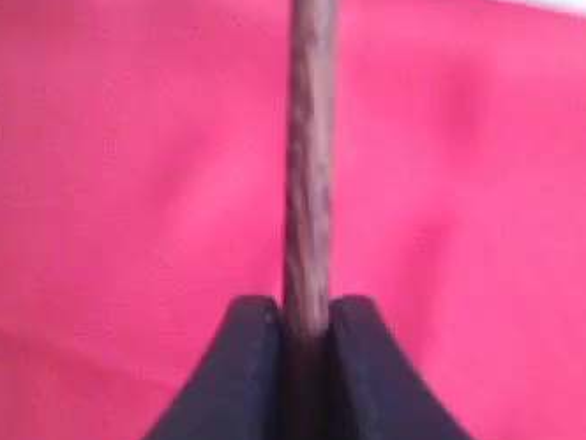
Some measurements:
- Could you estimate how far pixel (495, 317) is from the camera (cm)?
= 25.8
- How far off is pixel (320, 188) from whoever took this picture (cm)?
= 10.4
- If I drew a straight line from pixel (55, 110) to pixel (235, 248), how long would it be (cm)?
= 7.9
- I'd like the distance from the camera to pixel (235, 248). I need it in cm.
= 28.0
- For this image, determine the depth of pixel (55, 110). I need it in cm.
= 29.6
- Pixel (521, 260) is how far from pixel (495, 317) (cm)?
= 1.8
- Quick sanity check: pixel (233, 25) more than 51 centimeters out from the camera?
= No.
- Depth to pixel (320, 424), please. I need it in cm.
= 10.1
